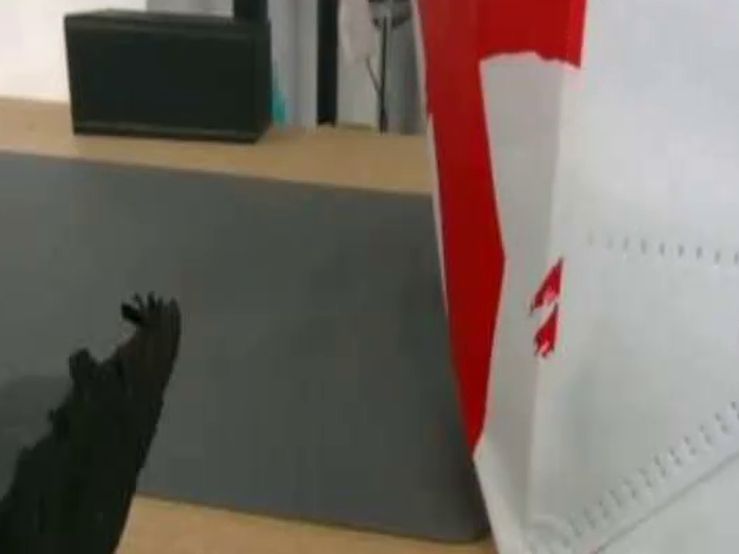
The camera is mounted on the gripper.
- nearer of the surface at [728, 524] and the surface at [24, 270]: surface at [728, 524]
- measured depth of the surface at [570, 121] (inches): 7.3
- measured depth of the surface at [662, 482] (inches): 7.3
- straight-line distance the surface at [570, 121] to the surface at [644, 155] (inches): 0.8
- estimated depth of the surface at [644, 155] (inches): 7.1
- the surface at [576, 229] z-depth (inches): 7.4
- depth of the surface at [607, 349] (inches): 7.4
